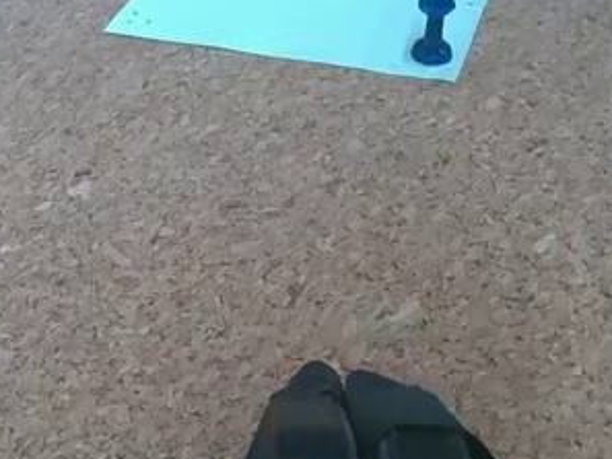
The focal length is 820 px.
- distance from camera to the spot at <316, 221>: 13cm
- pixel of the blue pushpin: <437, 31>
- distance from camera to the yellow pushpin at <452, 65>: can't see any yellow pushpin
